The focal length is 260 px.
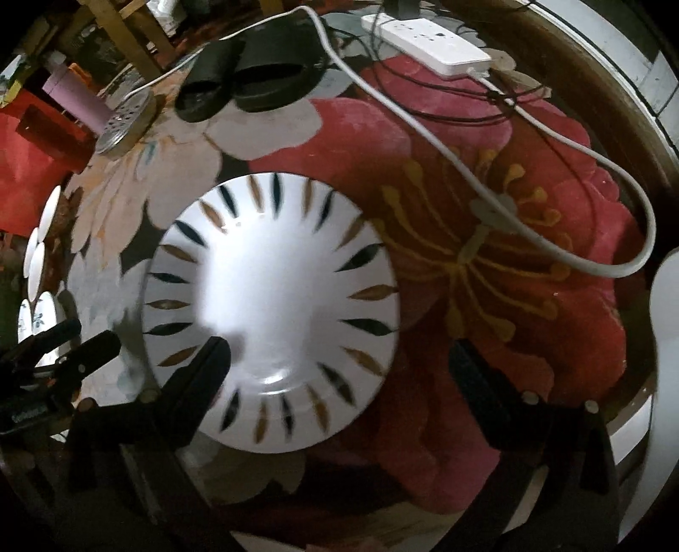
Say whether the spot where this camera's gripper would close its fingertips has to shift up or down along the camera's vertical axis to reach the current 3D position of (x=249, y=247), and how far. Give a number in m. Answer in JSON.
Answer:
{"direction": "up", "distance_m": 0.055}

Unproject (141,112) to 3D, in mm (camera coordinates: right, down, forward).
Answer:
(-294, -240, 255)

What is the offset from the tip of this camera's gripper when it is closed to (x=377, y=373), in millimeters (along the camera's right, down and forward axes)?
(23, 23, 12)

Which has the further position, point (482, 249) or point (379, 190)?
point (379, 190)

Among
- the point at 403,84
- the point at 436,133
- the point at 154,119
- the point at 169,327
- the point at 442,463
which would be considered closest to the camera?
the point at 442,463

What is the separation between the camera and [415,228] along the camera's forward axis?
0.185 m

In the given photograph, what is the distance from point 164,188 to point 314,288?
219 millimetres

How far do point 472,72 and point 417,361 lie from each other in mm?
312

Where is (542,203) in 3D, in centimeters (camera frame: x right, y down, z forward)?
(18.6, -6.0, 17.3)

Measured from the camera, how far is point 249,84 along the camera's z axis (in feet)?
0.766

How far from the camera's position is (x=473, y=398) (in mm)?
80

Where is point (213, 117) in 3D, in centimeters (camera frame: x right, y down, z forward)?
(-15.1, -19.0, 25.6)

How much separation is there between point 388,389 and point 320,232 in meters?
0.120

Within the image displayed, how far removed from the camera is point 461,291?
168mm

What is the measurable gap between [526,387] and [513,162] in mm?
194

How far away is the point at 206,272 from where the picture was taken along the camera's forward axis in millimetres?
197

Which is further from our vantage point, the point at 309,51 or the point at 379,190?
the point at 309,51

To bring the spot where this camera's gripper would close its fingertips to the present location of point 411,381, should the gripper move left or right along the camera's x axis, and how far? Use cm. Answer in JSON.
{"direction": "right", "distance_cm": 5.1}

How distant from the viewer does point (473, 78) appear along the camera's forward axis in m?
0.211

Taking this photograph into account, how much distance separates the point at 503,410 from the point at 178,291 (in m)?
0.228

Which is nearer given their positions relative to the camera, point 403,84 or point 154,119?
point 403,84

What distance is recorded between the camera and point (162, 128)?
10.82 inches

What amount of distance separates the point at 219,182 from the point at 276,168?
0.060m

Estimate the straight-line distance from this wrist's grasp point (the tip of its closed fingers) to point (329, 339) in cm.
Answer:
4.2

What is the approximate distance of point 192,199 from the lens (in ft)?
0.744

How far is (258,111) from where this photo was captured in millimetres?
240

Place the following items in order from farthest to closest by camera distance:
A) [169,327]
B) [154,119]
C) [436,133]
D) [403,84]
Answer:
[154,119]
[403,84]
[436,133]
[169,327]
